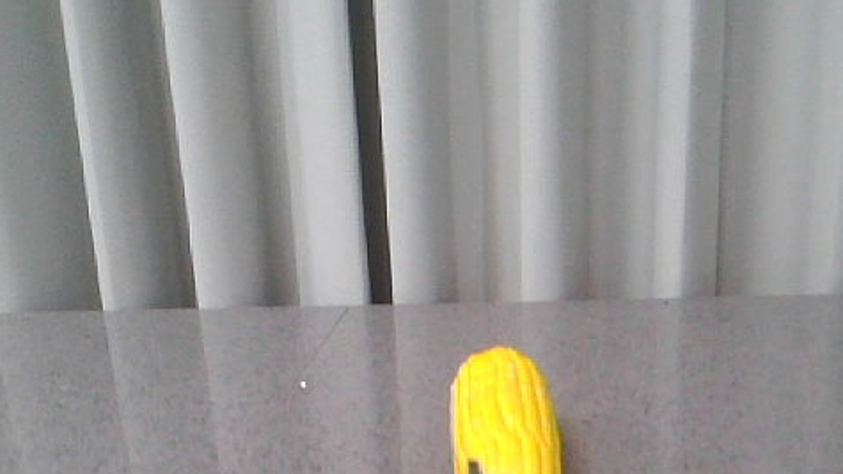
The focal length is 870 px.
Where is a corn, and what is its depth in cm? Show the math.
Position in the image: (504, 423)
Opposite edges: (453, 453), (559, 446)
Size in the image = √((559 − 453)² + (453 − 446)²) = 106 px
True size ≈ 4.7 cm
Distance from the camera = focal length × true size / size in the image = 870 × 4.7 / 106 = 38.6 cm
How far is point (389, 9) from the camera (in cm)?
70.0
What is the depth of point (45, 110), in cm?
76.3
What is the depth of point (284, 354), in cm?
63.9
